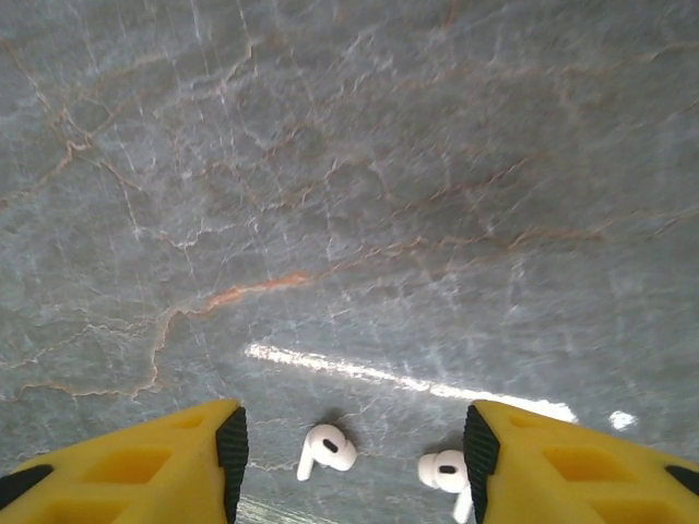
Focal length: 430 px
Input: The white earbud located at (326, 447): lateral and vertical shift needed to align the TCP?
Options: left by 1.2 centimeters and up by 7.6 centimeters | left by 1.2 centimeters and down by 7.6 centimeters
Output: left by 1.2 centimeters and down by 7.6 centimeters
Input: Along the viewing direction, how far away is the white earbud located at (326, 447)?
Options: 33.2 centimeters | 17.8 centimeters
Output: 17.8 centimeters
